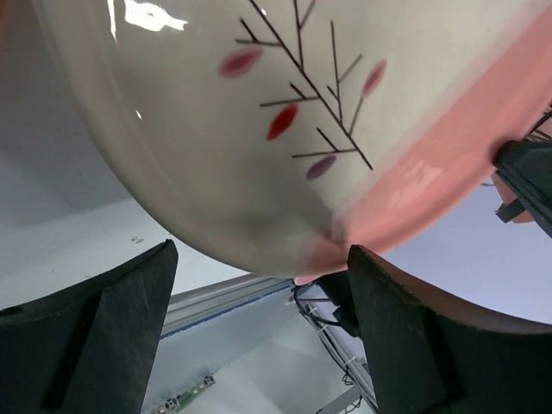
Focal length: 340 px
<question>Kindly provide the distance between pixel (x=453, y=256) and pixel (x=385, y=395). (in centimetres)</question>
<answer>77.8 cm.</answer>
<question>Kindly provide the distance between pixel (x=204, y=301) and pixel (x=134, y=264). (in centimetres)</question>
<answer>24.8 cm.</answer>
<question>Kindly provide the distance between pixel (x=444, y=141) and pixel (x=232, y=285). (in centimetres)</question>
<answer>26.6 cm.</answer>
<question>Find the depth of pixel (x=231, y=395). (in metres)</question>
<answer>0.944 m.</answer>
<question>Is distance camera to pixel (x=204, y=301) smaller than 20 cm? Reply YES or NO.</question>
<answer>NO.</answer>
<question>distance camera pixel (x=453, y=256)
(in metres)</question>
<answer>0.777 m.</answer>
